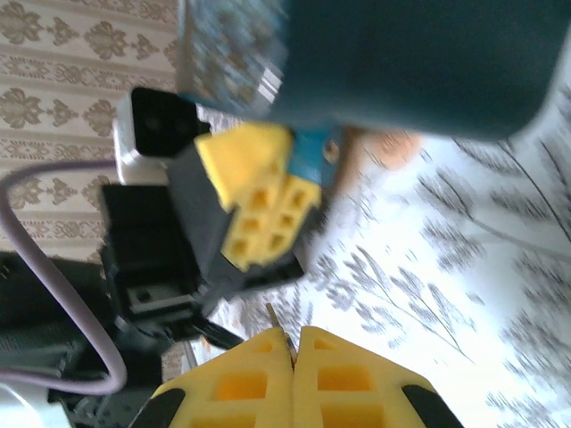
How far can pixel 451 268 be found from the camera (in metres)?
0.113

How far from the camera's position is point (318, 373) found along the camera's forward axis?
6.9cm

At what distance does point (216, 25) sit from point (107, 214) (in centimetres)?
10.7

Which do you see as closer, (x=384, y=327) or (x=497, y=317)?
(x=497, y=317)

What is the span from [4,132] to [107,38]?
0.245m

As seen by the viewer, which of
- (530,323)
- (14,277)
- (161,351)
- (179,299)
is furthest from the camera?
(161,351)

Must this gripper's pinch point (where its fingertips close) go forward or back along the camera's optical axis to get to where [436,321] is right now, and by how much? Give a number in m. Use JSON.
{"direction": "forward", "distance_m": 0.025}

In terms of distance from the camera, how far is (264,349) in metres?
0.080

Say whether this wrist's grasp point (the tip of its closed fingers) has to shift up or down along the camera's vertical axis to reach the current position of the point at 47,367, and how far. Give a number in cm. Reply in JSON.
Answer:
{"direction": "down", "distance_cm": 6.1}

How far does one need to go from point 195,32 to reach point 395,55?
0.076 meters

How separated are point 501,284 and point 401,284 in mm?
42

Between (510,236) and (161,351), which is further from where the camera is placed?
(161,351)

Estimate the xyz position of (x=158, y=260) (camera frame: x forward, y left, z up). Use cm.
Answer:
(16.2, 6.0, -2.2)

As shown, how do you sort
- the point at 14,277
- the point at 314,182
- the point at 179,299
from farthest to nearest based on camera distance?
1. the point at 14,277
2. the point at 179,299
3. the point at 314,182

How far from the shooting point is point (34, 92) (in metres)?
0.608

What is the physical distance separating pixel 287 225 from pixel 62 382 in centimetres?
18.2

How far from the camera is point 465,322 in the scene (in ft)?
0.355

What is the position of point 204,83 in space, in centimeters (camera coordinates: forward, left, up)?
(10.7, 2.6, 4.0)

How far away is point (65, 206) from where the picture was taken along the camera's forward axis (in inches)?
25.26

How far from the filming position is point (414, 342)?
127 mm

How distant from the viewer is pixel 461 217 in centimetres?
11.0

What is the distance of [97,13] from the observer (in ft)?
2.077

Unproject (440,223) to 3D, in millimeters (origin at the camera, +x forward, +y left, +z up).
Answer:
(118, -52, -3)

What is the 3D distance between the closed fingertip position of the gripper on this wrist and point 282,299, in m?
0.151

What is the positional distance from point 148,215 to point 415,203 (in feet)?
0.401

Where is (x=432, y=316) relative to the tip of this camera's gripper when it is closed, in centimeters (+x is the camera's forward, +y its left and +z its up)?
(2.7, -4.9, 0.0)

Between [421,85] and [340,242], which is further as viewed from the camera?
[340,242]
